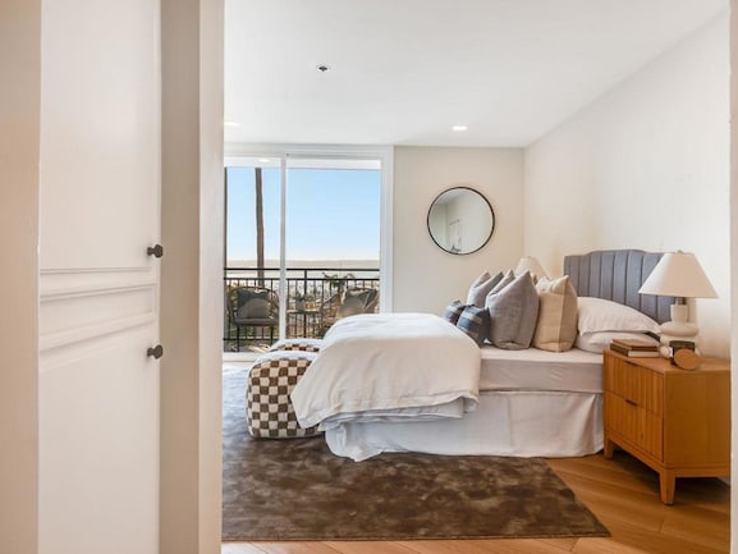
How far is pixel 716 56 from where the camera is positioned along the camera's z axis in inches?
88.2

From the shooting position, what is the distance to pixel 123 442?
94 centimetres

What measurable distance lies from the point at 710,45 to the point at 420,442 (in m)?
2.80

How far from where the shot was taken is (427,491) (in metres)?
2.02

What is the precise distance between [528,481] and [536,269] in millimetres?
2364

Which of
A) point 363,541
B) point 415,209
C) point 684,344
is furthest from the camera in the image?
point 415,209

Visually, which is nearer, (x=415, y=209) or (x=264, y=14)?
(x=264, y=14)

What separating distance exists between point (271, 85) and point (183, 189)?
249 cm

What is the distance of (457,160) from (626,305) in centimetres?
279

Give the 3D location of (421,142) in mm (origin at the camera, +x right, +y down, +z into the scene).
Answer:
(614, -1569, 4816)

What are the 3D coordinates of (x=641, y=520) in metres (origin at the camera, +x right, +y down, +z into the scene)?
(1.21, 1.07, 1.80)

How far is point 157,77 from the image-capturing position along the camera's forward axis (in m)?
1.10

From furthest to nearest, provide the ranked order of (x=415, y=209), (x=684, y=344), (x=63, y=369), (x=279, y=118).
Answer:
1. (x=415, y=209)
2. (x=279, y=118)
3. (x=684, y=344)
4. (x=63, y=369)

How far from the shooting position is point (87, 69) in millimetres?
790

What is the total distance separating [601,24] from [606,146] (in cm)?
114

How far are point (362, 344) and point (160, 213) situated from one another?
1.55m

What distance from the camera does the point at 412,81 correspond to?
316 centimetres

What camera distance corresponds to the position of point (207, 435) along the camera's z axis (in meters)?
1.20

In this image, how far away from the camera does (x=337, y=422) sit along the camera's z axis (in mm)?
2450

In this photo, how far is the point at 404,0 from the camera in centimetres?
220

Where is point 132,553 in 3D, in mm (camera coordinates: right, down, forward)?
(-554, 647, 980)

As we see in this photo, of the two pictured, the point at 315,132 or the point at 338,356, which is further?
the point at 315,132

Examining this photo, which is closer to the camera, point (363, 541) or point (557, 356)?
point (363, 541)
